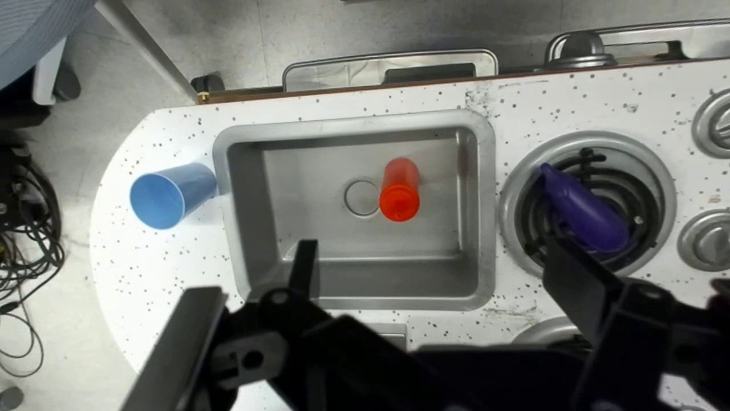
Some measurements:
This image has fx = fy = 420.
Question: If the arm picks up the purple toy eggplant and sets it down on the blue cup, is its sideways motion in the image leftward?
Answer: yes

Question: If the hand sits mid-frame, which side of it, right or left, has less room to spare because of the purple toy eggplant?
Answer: right

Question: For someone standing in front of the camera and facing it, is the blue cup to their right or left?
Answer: right

